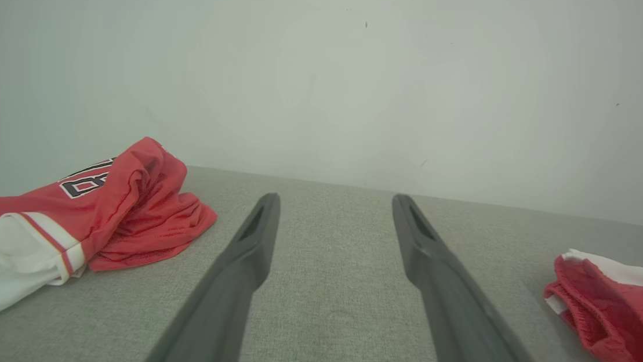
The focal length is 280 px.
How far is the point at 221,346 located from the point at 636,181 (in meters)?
0.98

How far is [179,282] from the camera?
23.3 centimetres

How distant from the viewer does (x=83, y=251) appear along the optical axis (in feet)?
0.72

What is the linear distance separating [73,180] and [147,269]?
0.14m

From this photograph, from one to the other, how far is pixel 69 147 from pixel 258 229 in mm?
761

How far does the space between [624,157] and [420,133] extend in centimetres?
50.0

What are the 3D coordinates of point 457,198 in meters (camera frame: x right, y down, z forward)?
(0.323, 0.042, 0.658)

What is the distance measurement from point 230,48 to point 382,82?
297mm

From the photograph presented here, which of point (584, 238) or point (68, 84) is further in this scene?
point (68, 84)

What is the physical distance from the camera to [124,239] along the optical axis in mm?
245

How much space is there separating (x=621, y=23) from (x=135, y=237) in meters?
0.87

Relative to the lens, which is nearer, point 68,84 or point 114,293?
point 114,293

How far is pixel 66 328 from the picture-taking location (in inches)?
7.43

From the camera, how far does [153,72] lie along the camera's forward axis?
0.56 metres

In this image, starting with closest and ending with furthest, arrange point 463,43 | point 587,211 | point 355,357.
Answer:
point 355,357, point 463,43, point 587,211

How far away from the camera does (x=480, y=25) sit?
52.1cm

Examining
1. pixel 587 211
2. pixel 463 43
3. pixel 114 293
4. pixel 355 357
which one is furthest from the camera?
pixel 587 211

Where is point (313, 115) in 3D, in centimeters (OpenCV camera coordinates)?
(-1.3, -13.5, 58.7)

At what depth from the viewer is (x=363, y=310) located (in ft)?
0.74

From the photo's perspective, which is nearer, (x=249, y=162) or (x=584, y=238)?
(x=584, y=238)

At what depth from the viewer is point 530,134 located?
59.9 cm

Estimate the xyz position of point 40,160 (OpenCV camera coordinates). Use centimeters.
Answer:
(-64.2, -4.8, 63.0)

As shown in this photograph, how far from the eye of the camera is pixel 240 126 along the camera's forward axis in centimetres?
59.8
